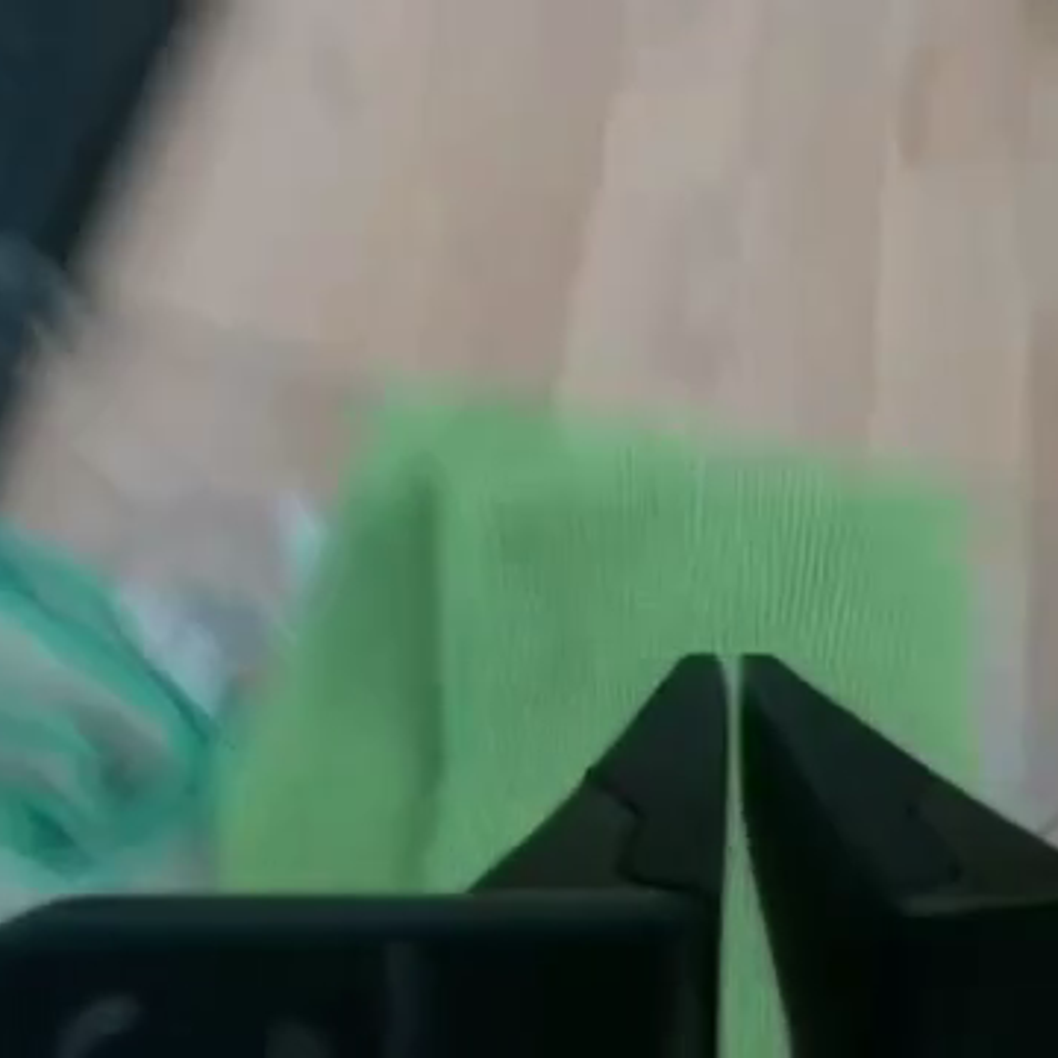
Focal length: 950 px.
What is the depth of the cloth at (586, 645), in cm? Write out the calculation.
Physical size ≈ 18.0 cm
Opposite edges: (292, 645), (965, 645)
Apparent size = 965 − 292 = 673 px
Distance = focal length × physical size ÷ apparent size = 950 × 18.0 ÷ 673 = 25.4 cm
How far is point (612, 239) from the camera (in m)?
0.305
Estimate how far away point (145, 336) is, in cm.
29.5
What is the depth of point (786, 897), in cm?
8.4
